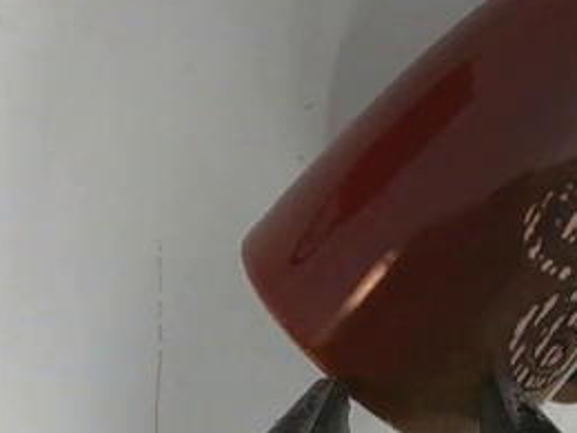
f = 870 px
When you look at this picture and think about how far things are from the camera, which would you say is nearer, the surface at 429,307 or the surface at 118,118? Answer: surface at 429,307
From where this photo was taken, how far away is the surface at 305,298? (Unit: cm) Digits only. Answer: 13.7
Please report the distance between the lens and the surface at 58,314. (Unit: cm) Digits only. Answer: 22.7
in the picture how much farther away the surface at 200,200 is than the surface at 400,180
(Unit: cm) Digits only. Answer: 7.4
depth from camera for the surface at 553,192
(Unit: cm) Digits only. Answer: 13.4
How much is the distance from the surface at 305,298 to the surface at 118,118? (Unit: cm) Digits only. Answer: 9.1
